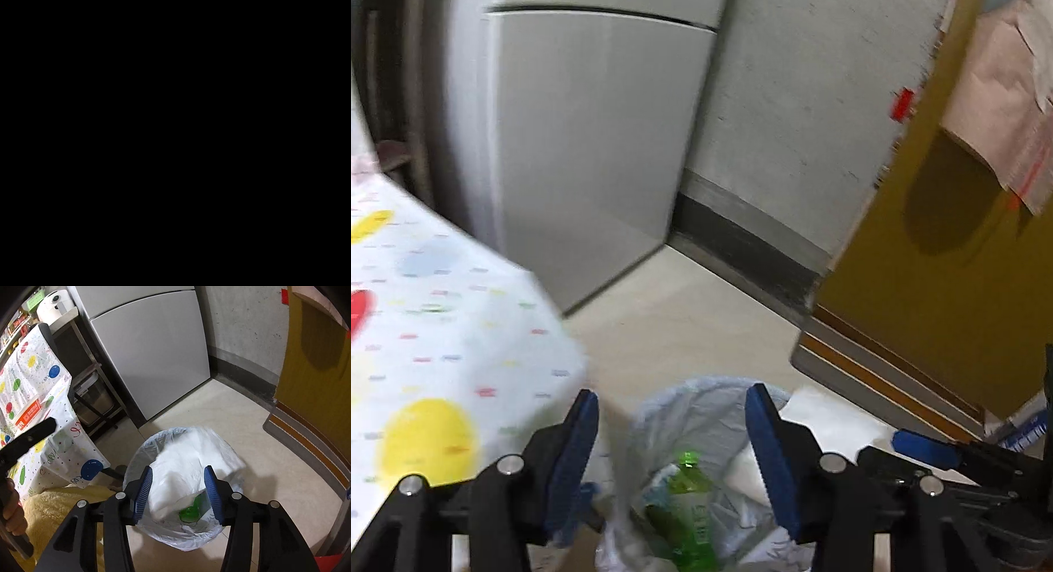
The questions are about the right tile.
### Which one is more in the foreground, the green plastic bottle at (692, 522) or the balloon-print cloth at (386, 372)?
the balloon-print cloth

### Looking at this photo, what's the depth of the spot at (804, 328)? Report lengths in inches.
roughly 35.5 inches

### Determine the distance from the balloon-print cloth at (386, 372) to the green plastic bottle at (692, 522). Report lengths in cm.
roughly 44.0 centimeters

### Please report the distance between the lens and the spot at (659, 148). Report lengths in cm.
roughly 70.6 centimeters

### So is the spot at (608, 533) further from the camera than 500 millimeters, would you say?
no

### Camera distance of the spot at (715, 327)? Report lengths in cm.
roughly 83.1 centimeters

